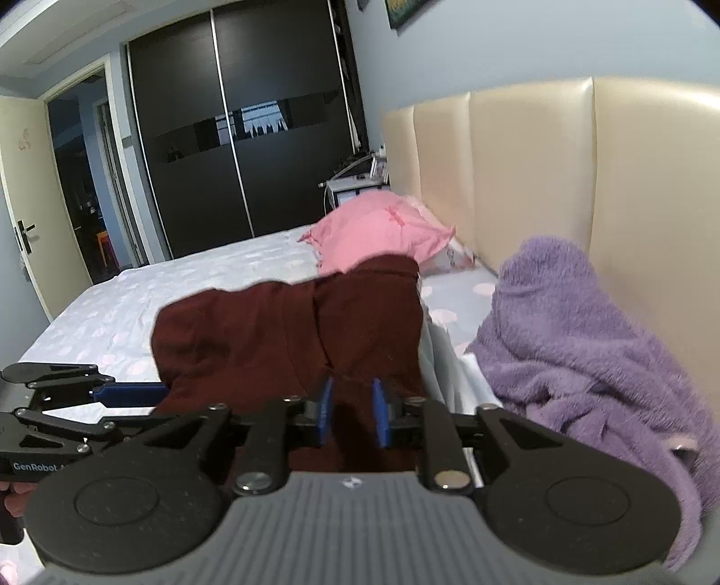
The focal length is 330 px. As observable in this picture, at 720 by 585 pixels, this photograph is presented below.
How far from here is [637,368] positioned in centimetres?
31.0

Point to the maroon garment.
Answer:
(288, 333)

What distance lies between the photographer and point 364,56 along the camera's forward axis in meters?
1.898

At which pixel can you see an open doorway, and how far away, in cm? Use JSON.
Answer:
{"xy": [86, 180], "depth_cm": 302.8}

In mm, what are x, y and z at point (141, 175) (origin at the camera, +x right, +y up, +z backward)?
(-1696, 1035, -2168)

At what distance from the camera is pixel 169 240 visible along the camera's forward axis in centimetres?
249.8

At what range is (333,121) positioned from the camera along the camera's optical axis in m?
2.313

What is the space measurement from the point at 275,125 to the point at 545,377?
2.510 metres

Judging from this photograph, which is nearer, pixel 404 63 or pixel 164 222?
pixel 404 63

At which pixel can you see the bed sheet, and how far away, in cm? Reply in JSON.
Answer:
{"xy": [180, 284], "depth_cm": 130.2}

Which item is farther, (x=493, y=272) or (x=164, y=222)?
(x=164, y=222)

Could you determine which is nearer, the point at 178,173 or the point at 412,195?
the point at 412,195

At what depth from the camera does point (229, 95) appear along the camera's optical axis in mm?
2079

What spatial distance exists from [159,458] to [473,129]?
100.5 cm

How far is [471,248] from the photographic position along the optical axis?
1.075 meters

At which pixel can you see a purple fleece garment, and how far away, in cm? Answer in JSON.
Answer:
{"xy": [572, 333], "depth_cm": 41.1}

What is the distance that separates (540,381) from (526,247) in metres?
0.222

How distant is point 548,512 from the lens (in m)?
0.044

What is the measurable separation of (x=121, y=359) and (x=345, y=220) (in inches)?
35.89

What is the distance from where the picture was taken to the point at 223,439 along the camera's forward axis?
0.079 m

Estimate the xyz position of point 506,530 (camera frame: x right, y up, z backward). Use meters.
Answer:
(0.025, -0.037, -0.043)
